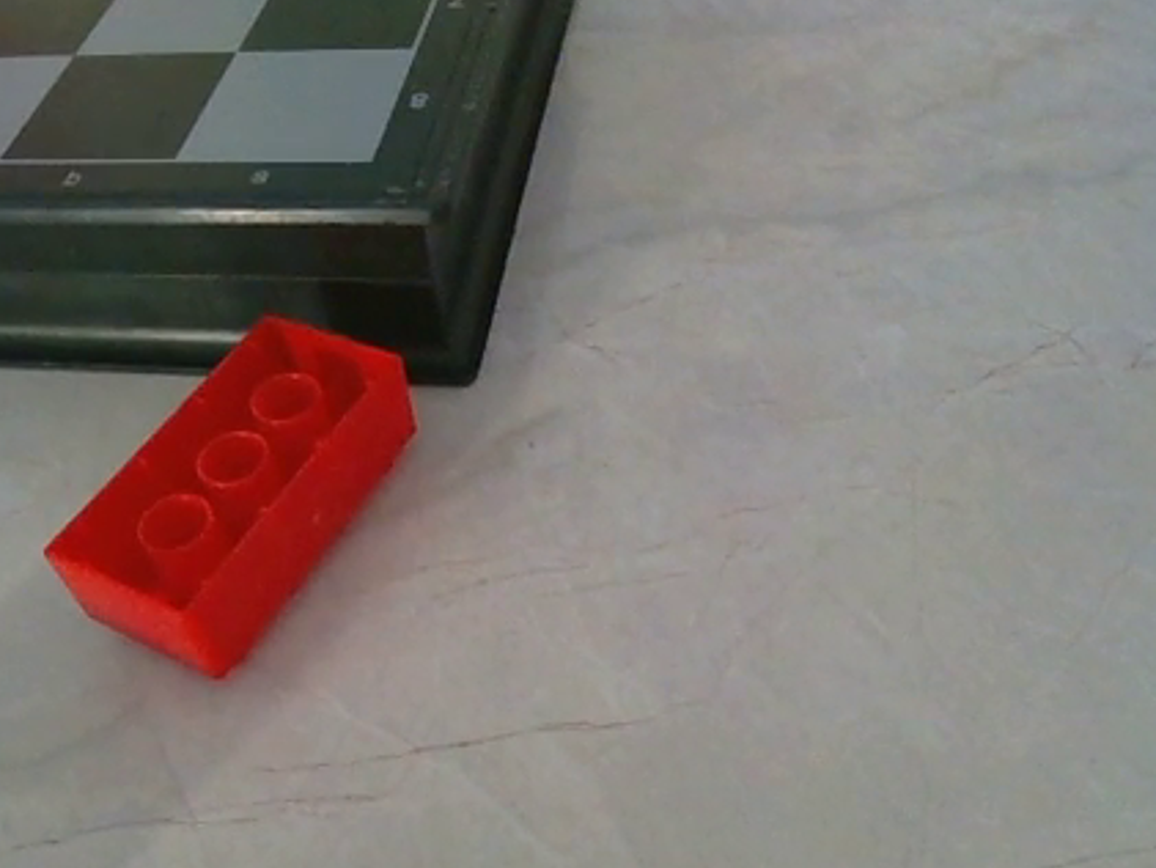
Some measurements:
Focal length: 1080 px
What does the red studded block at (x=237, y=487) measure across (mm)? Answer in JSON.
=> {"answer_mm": 37}
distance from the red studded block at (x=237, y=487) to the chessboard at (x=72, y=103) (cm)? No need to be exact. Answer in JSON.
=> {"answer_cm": 11}
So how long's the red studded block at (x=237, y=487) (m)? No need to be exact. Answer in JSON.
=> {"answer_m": 0.07}
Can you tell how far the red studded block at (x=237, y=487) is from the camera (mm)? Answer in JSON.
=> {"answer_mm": 178}
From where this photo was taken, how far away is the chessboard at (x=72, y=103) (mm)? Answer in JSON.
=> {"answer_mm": 231}
